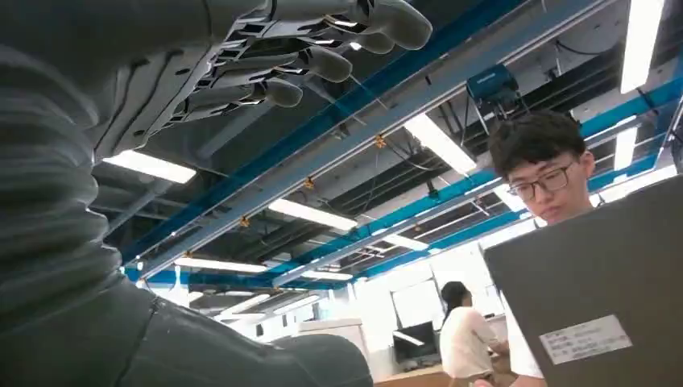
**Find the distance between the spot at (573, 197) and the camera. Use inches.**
26.8

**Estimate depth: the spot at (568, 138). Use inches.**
26.1

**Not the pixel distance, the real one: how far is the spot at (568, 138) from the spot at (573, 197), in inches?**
4.6

